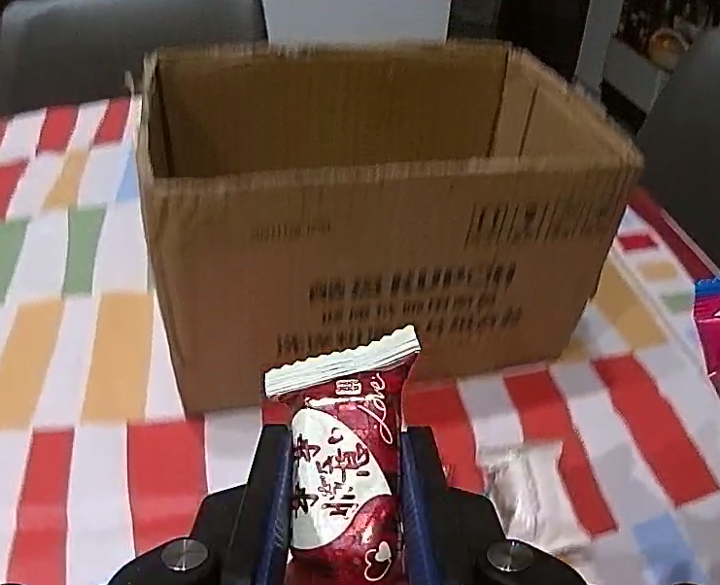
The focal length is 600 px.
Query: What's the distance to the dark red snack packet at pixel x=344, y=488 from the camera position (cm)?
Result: 10.5
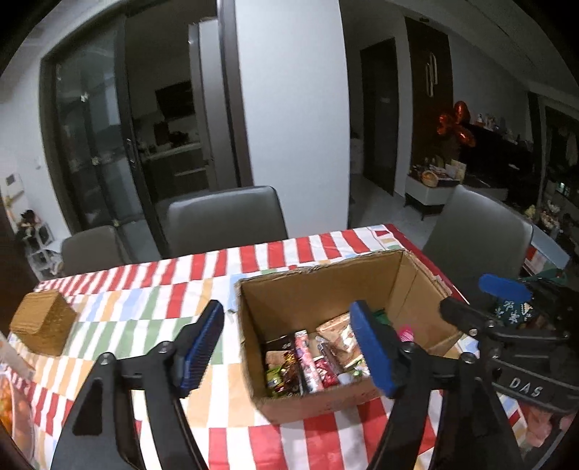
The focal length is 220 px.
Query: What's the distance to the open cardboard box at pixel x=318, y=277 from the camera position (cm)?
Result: 27.2
